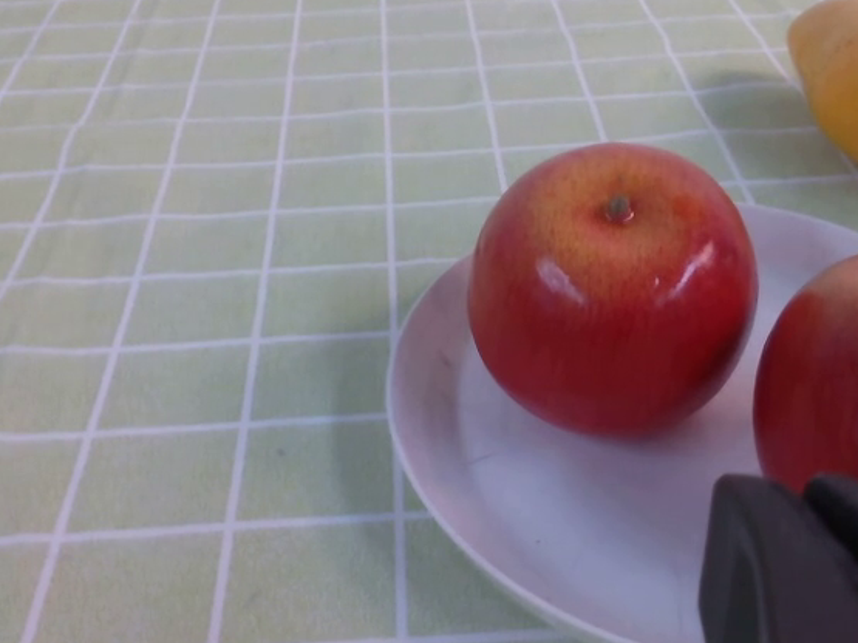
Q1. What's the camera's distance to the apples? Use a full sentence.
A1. The apples are at a depth of 23.2 cm.

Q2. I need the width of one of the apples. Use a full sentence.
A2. Measured across, one of the apples comes to 7.5 cm.

